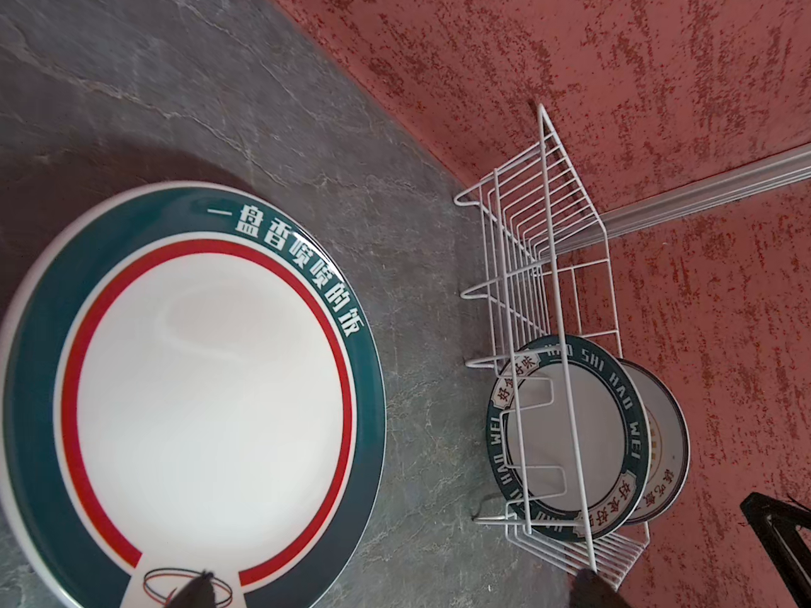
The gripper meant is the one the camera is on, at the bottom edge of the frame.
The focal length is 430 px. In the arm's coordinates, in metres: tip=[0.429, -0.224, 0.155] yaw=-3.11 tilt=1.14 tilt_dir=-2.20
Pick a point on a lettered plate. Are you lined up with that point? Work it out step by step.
Lettered plate: at (186, 401)
Going straight down, the gripper lands at: (126, 564)
Offset right in the image ~ 0.020 m
Offset up in the image ~ 0.065 m
Image right, in the arm's axes = (cos(yaw), sin(yaw)) = (cos(-3.11), sin(-3.11)) = (-1.000, -0.032)
Image up, in the arm's axes = (-sin(yaw), cos(yaw)) = (0.032, -1.000)
Move = offset right * image right + offset up * image up = 0.020 * (-1.000, -0.032) + 0.065 * (0.032, -1.000) = (-0.018, -0.066) m
Goal = tip + move = (0.429, -0.224) + (-0.018, -0.066) = (0.411, -0.290) m
Length of the move = sqrt((-0.018)**2 + (-0.066)**2) = 0.068 m
Lined up (within 0.02 m)? 0.068 >= 0.02, so no
